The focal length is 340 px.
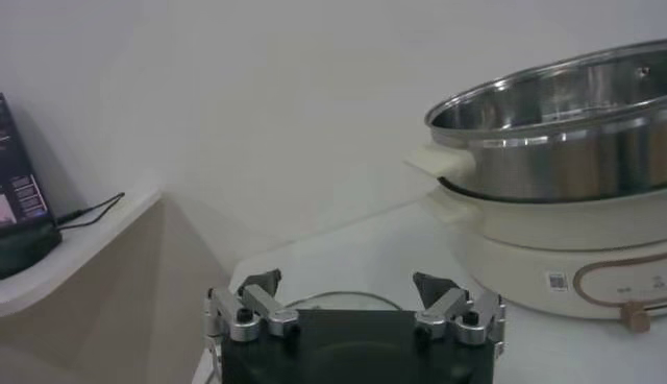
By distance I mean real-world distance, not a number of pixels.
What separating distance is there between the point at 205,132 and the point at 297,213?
0.805 feet

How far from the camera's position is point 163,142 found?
2.203 ft

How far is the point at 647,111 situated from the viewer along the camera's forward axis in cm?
25.7

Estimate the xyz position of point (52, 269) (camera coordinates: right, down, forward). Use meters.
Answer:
(-0.364, 0.098, 0.437)

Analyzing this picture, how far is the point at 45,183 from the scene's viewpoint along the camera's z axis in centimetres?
69.1

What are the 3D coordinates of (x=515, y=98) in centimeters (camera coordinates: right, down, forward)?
(26.4, -13.9, 49.9)

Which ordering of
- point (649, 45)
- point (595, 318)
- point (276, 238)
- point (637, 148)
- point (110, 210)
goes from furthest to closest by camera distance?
point (276, 238) > point (110, 210) > point (649, 45) > point (595, 318) > point (637, 148)

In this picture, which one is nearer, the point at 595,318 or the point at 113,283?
the point at 595,318

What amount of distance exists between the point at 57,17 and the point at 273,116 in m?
0.404

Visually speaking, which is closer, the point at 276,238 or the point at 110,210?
the point at 110,210

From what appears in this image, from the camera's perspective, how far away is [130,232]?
2.405ft

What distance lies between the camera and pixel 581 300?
0.341 metres

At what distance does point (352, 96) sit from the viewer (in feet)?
2.135

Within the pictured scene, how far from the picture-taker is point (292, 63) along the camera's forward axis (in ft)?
2.059

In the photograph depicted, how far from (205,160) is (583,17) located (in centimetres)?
75.6

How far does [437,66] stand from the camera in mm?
637

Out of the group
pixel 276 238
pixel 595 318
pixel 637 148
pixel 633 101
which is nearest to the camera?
pixel 637 148

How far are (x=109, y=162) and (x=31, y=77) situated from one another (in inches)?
7.59

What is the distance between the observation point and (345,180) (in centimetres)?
70.9

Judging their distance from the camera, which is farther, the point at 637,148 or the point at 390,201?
the point at 390,201

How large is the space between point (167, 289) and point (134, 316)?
0.375 feet

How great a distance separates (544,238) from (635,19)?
571 mm

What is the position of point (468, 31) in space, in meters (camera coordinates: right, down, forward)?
(0.242, -0.292, 0.617)
